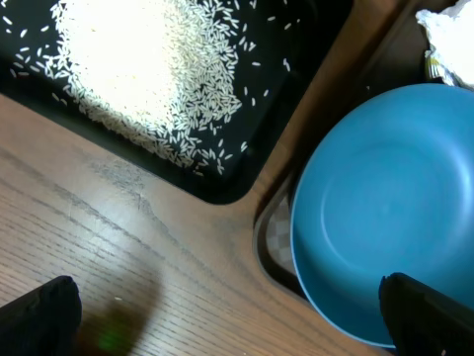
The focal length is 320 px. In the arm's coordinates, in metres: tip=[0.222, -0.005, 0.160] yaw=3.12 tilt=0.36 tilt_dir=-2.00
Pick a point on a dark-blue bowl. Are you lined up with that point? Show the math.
Dark-blue bowl: pixel (417, 202)
Going straight down, the gripper lands at: (198, 202)
Gap right in the image ≈ 0.195 m
Gap up in the image ≈ -0.010 m
Image right, in the arm's axes = (cos(yaw), sin(yaw)) = (cos(3.12), sin(3.12)) = (-1.000, 0.022)
Image up, in the arm's axes = (-sin(yaw), cos(yaw)) = (-0.022, -1.000)
Move = gap right × image right + gap up × image up = 0.195 × (-1.000, 0.022) + (-0.010) × (-0.022, -1.000) = (-0.195, 0.014) m
Target = tip + move = (0.222, -0.005) + (-0.195, 0.014) = (0.027, 0.009) m
Length of the move = √((-0.195)² + 0.014²) = 0.196 m
Lined up (within 0.02 m)? 0.196 ≥ 0.02, so no
